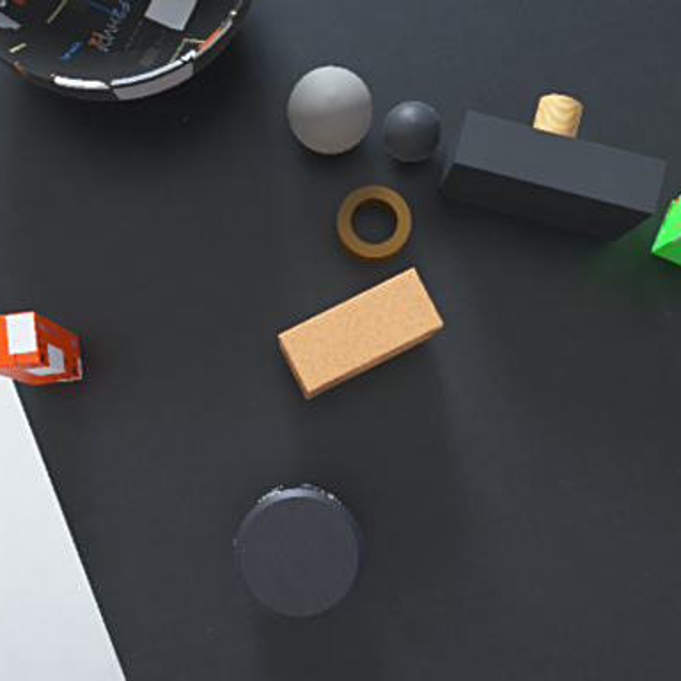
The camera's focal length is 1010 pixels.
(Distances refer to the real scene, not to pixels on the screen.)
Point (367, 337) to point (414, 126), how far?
0.15 m.

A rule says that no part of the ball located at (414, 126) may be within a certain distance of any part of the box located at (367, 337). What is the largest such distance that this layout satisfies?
0.08 m.

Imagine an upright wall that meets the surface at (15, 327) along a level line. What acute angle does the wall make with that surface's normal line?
0 deg.

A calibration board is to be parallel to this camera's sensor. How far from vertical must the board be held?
83 deg.

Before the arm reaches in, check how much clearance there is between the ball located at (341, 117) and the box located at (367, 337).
0.10 m.

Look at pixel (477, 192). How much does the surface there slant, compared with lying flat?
90 deg.

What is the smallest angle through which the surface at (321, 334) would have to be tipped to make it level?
0 deg.

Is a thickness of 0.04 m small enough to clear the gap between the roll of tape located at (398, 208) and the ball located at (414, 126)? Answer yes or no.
No.

